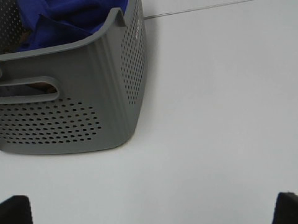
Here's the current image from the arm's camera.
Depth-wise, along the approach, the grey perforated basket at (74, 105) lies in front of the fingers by 10.5 inches.
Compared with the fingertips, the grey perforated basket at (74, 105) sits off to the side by 3.7 inches left.
